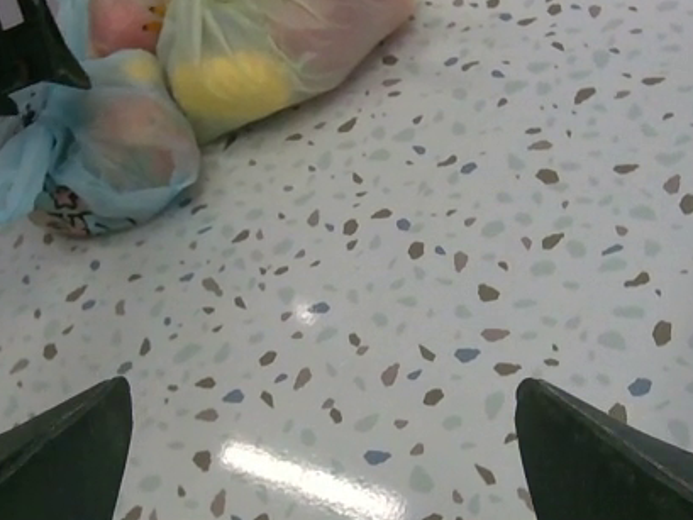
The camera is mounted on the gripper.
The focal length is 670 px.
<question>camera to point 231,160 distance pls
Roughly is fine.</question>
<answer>The camera is 28 inches from point 231,160.</answer>
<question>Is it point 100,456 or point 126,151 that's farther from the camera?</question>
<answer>Point 126,151.</answer>
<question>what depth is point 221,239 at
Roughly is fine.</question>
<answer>The depth is 26 inches.</answer>
